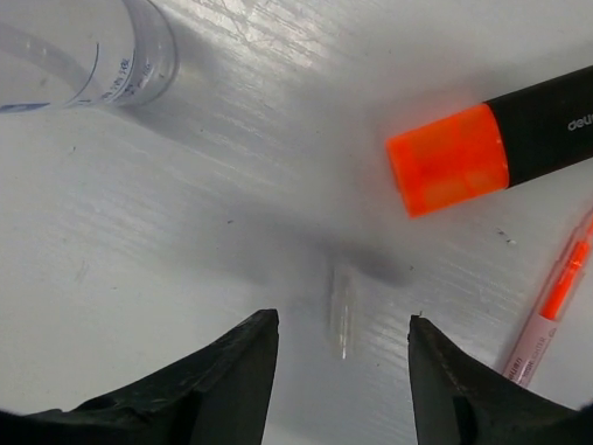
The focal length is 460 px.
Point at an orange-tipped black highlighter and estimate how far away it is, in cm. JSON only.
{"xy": [557, 124], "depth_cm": 13.2}
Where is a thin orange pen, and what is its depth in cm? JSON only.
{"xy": [557, 291], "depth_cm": 16.5}
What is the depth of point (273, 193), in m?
0.15
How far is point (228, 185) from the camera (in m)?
0.15
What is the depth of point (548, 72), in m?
0.14
